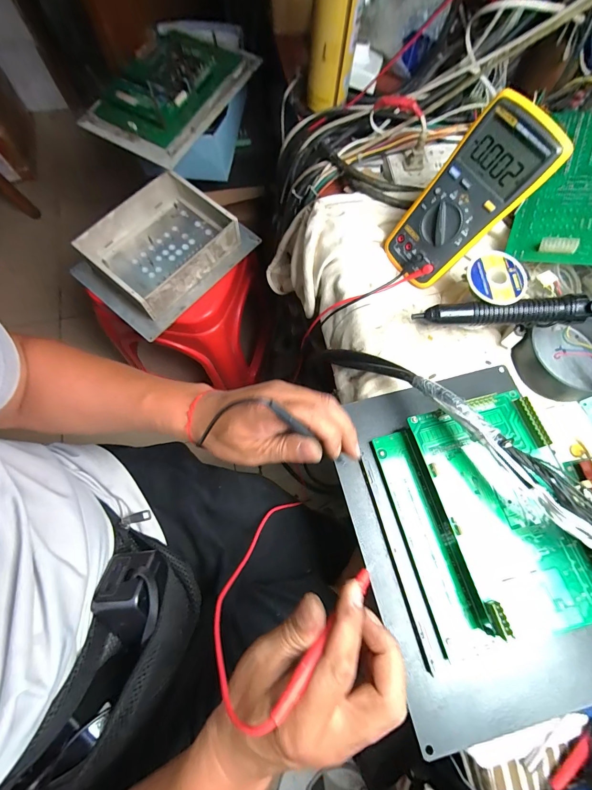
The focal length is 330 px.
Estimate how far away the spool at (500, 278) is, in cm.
36.8
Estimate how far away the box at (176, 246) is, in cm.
64.7
